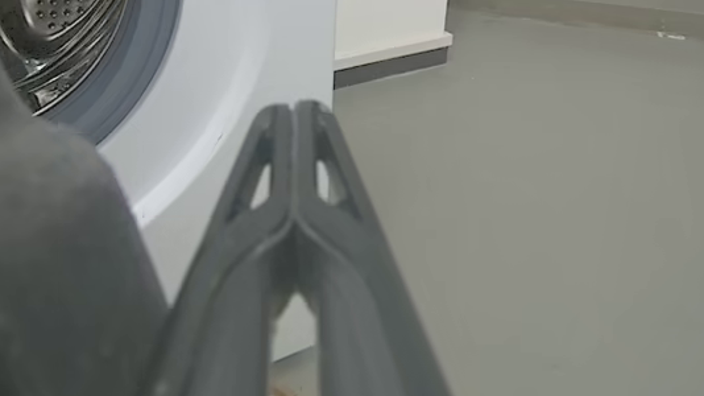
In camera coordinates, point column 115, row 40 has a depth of 49.8 centimeters.
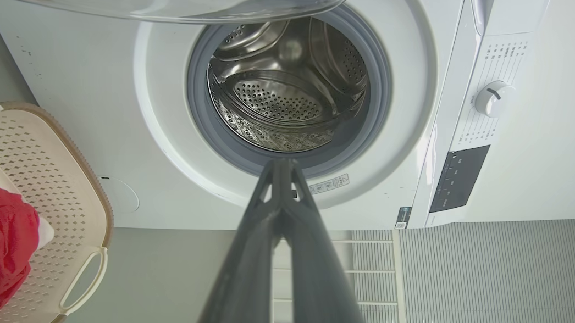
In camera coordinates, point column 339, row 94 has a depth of 80.5 centimeters.
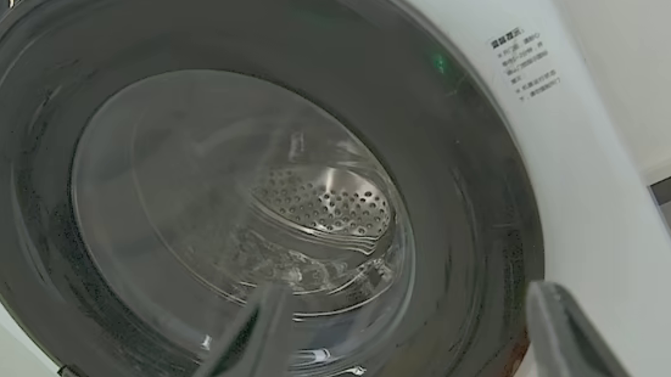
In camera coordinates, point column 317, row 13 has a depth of 38.4 centimeters.
